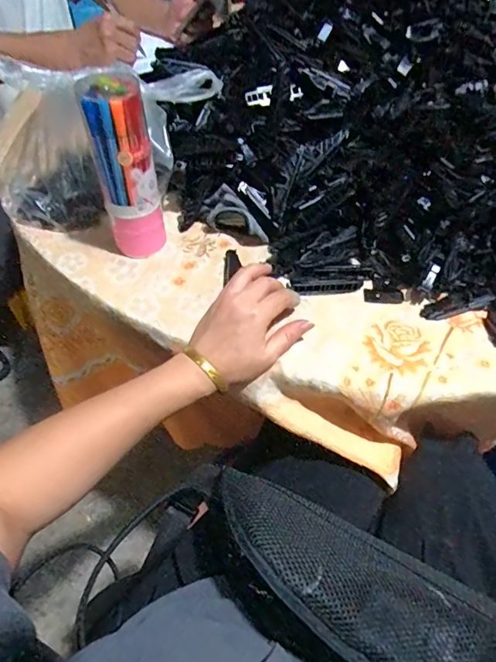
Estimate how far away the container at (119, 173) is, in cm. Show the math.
Edges: (103, 70), (150, 256)
Physical size ≈ 19.8 cm
Size in the image = √((150 − 103)² + (256 − 70)²) = 192 px
Focal length ≈ 430 px
Depth = focal length × physical size / size in the image = 430 × 19.8 / 192 = 44.3 cm
